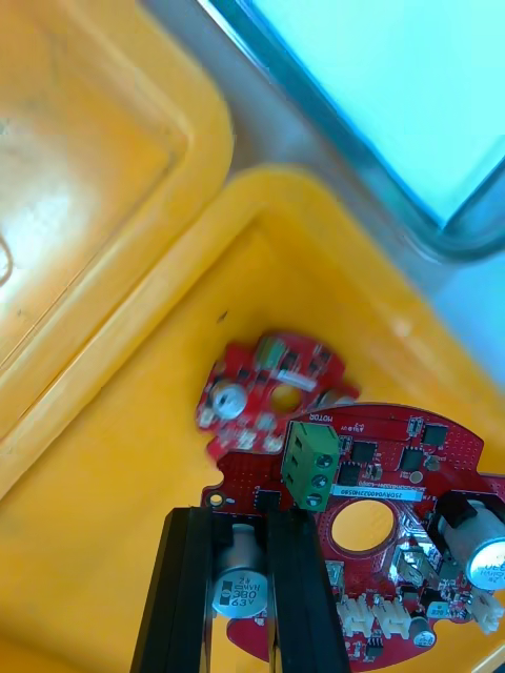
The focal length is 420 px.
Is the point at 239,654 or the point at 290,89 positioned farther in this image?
the point at 239,654

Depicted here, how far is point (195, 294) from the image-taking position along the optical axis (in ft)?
0.70

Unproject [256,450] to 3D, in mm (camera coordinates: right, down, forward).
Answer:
(8, 69, 230)

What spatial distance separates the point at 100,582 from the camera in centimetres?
26.2

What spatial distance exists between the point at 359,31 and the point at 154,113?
10.1 centimetres

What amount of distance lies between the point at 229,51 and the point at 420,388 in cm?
21.1

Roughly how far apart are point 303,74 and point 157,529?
0.868 feet

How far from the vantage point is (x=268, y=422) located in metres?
0.23

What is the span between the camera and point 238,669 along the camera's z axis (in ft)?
0.99

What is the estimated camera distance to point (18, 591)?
0.26 metres

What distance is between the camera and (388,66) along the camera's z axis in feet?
0.63

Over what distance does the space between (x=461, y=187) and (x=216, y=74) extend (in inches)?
5.38

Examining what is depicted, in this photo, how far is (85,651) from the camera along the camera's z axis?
0.917 ft

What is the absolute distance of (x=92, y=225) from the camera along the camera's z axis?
0.644 feet

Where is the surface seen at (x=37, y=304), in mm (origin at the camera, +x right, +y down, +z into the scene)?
(-102, -11, 204)

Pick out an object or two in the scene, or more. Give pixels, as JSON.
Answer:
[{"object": "red board", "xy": [390, 463]}]

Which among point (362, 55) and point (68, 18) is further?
point (362, 55)
